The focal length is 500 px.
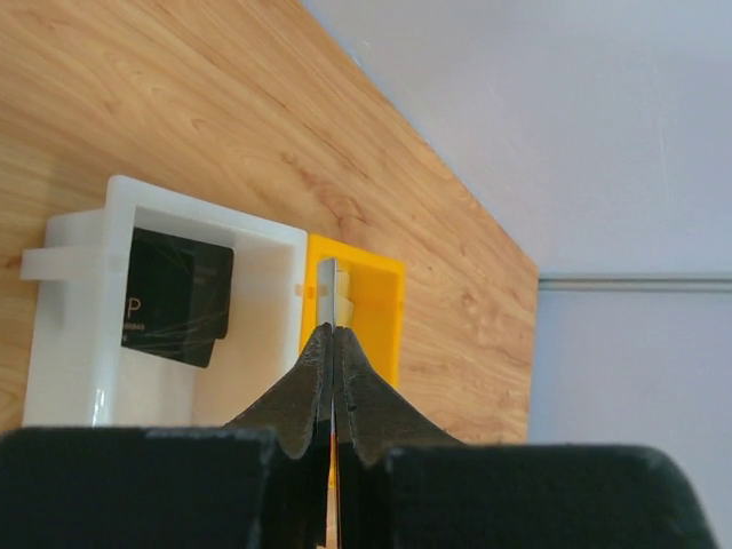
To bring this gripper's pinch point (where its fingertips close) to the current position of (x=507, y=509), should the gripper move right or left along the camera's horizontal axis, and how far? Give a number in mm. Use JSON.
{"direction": "right", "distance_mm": 19}

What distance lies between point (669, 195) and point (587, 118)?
0.722 ft

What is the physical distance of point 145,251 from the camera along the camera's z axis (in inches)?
9.66

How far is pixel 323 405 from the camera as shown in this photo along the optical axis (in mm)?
87

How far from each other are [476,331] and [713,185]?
340mm

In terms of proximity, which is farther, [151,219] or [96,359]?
[151,219]

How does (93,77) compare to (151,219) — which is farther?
(93,77)

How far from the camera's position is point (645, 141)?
0.540 m

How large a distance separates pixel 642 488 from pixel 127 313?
9.72 inches

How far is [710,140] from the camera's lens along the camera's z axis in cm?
52.2

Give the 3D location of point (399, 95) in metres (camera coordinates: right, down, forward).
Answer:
(0.034, -0.185, 0.515)

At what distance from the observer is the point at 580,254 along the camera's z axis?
910 mm

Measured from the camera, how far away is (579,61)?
0.438 metres

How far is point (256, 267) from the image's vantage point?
28.9 centimetres

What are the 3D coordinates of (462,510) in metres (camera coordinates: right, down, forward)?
(0.006, 0.015, 0.031)

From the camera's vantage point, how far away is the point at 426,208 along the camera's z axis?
597 mm

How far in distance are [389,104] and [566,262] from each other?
0.593 metres

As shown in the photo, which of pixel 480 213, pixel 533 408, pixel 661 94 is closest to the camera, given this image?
pixel 661 94

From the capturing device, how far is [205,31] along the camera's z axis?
0.321 metres

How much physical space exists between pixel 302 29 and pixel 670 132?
384 millimetres

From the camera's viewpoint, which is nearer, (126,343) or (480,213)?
(126,343)

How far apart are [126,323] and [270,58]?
23.6cm

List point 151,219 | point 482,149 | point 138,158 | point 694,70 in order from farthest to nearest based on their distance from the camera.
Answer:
1. point 482,149
2. point 694,70
3. point 138,158
4. point 151,219

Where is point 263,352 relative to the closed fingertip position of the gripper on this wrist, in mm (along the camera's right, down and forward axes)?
(-49, 26, 131)

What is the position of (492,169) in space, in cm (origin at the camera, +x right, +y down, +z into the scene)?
(16.1, -13.5, 64.8)

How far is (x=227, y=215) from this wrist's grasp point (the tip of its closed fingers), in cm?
11.4

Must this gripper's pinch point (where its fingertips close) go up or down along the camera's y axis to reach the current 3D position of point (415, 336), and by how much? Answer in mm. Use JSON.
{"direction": "down", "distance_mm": 53}
